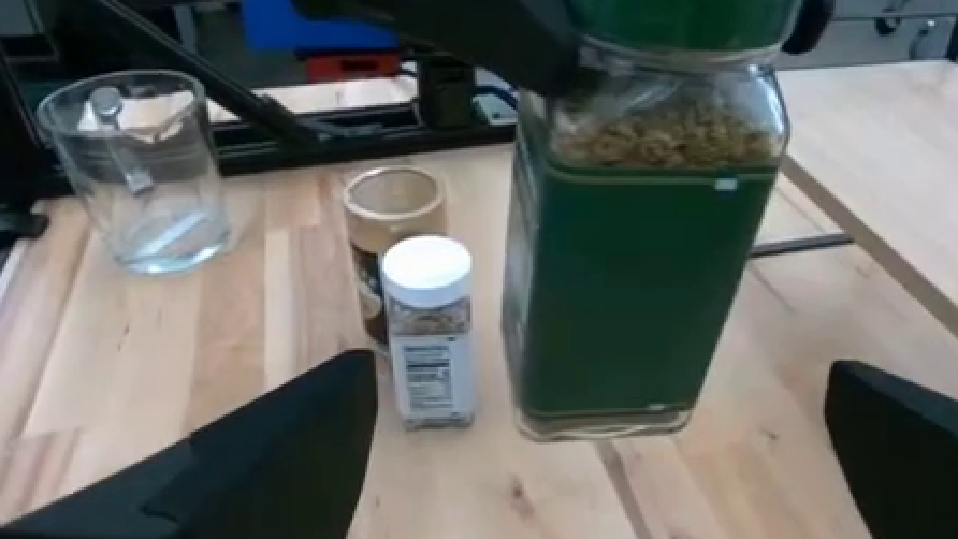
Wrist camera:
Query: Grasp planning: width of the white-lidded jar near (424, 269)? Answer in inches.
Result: Probably around 1.6 in.
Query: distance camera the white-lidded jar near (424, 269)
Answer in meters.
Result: 0.348 m from the camera.
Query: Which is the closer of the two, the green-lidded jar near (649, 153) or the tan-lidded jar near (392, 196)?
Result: The green-lidded jar, I think.
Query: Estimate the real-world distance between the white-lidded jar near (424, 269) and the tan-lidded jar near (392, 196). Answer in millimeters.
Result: roughly 81 mm
